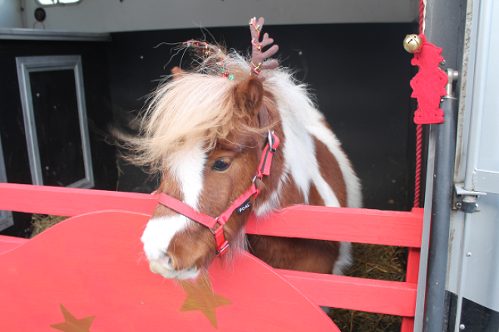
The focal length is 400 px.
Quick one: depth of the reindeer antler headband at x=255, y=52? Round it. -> 81 cm.
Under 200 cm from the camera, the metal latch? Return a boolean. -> True
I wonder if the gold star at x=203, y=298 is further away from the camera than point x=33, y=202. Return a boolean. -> False
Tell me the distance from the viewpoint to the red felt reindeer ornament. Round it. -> 68 cm.
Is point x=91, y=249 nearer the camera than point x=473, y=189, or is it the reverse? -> Point x=473, y=189.
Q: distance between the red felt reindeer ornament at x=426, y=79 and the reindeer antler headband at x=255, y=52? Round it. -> 33 cm.
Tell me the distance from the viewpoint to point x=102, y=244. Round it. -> 81 cm.
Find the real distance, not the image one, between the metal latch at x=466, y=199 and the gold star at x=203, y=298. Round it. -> 52 cm.
